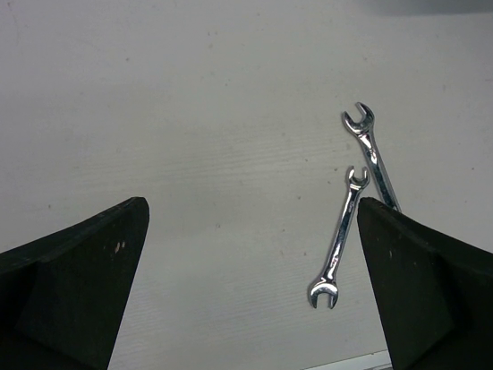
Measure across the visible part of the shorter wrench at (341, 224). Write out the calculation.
Physical size ≈ 12.0 cm
Opposite edges: (323, 292), (354, 177)
Size in pixels = √((354 − 323)² + (292 − 177)²) = 119 px
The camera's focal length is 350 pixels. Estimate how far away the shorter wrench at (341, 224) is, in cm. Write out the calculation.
Distance from the camera = focal length × physical size ÷ size in pixels = 350 × 12.0 ÷ 119 = 35.3 cm
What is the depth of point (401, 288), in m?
0.103
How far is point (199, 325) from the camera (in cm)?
31.9
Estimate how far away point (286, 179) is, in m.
0.355
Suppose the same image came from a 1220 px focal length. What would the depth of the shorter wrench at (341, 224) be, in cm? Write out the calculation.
Distance from the camera = focal length × physical size ÷ size in pixels = 1220 × 12.0 ÷ 119 = 123.0 cm
